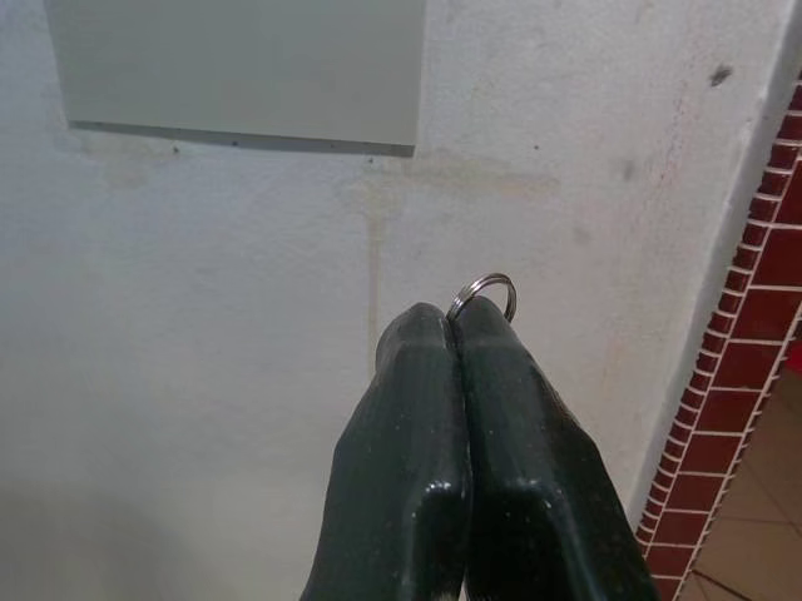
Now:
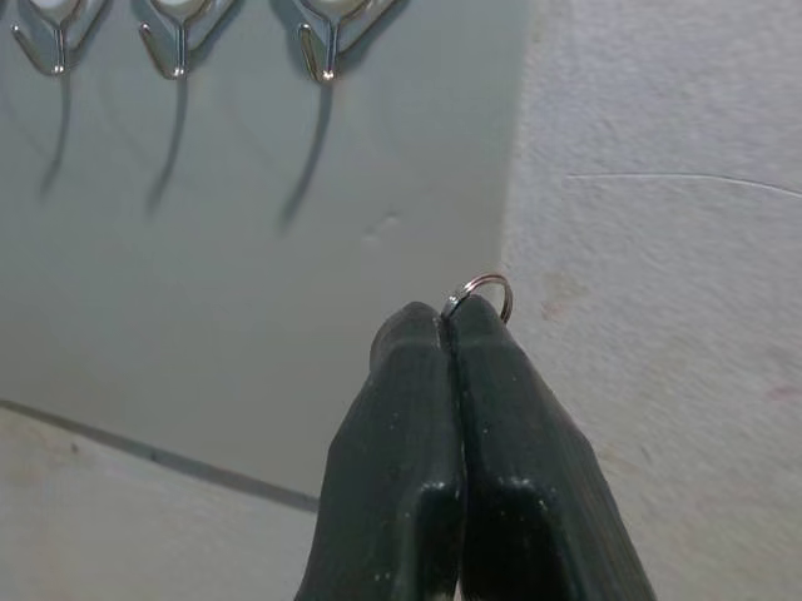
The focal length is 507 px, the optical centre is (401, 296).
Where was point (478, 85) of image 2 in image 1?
out of view
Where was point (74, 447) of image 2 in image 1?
[175, 149]
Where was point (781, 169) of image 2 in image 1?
out of view
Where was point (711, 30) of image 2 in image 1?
out of view
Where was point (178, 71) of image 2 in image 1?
out of view
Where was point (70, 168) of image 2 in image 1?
out of view
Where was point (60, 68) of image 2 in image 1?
out of view
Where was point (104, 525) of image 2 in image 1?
[200, 197]
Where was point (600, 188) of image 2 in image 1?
out of view
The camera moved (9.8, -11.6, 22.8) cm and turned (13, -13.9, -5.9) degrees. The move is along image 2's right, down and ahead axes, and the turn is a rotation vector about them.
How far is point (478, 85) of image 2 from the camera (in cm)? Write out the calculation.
Match in image 1: out of view, so can't triangulate
Depth: about 16.0 cm
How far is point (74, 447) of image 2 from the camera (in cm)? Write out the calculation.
Match in image 1: (175, 149)
Lens distortion: small
With the camera's turn undone = (175, 149) rotated by (-13, 13.9, 5.9) degrees = (325, 260)
Shift in x = 325 - 74 = 251 px
Pixels from centre = 325 - 401 = -76 px
Depth = (focal length * move right - pixels from centre * move ahead) / shift = (507 * 9.8 - (-76) * 22.8) / 251 = (4968.6 - (-1732.8)) / 251 = 6701.4 / 251 = 26.7 cm
